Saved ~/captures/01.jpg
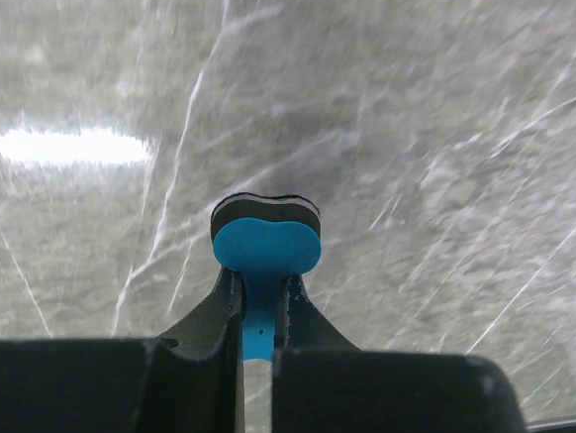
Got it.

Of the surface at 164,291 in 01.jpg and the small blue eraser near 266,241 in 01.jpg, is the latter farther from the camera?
no
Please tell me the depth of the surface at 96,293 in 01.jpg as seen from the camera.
about 23.0 centimeters
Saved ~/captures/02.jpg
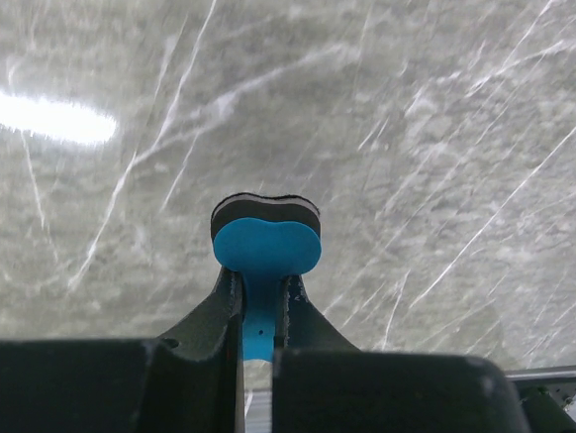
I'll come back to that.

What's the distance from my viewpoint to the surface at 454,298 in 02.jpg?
about 39.0 centimeters
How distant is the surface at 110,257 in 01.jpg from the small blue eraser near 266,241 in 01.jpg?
about 13.9 centimeters
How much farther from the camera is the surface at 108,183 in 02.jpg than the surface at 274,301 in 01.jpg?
10.7 centimeters
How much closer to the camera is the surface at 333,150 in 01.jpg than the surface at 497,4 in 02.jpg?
3.5 centimeters
